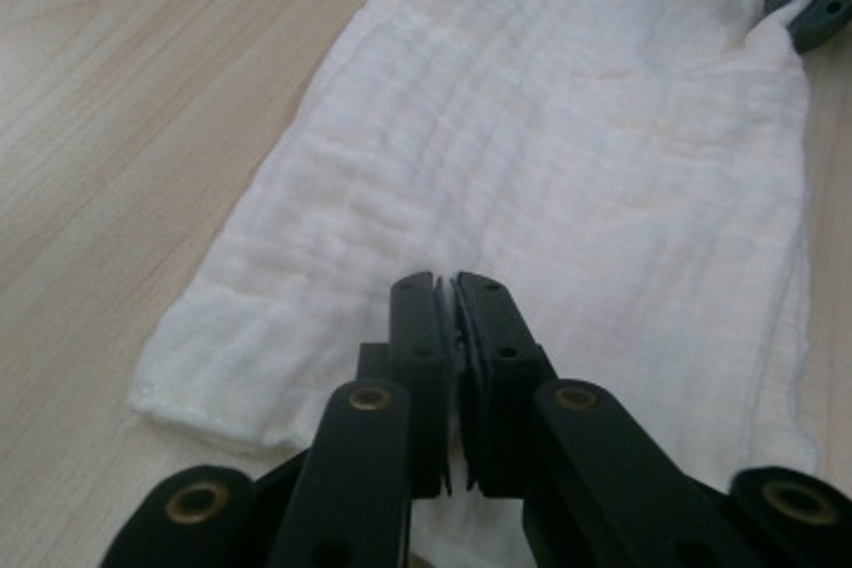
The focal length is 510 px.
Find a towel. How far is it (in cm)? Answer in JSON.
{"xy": [554, 152], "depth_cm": 14.0}
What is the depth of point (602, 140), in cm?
14.2
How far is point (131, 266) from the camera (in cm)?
11.6
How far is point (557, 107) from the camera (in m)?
0.15
